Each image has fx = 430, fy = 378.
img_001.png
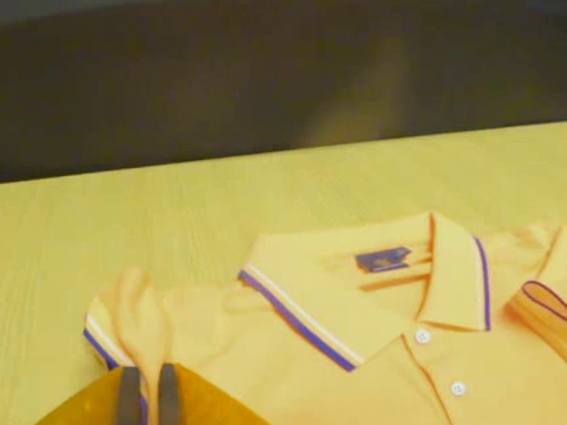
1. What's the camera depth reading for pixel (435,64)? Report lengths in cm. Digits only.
48.4
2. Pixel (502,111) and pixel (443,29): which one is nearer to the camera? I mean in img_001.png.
pixel (443,29)
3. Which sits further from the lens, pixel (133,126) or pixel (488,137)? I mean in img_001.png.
pixel (488,137)
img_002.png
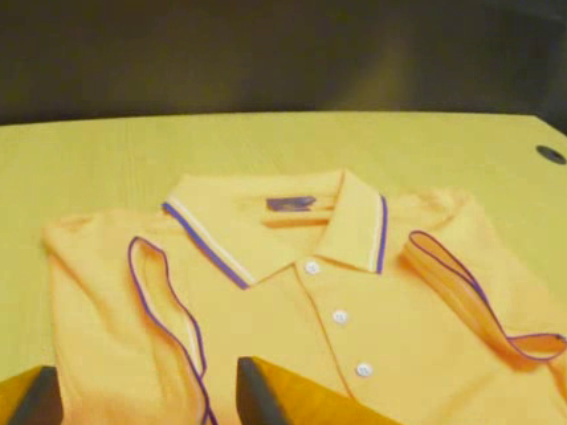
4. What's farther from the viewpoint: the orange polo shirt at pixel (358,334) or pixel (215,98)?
pixel (215,98)
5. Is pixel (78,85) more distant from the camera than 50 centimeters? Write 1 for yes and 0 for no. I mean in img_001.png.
0
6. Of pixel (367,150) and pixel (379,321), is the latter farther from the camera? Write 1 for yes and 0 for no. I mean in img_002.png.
0
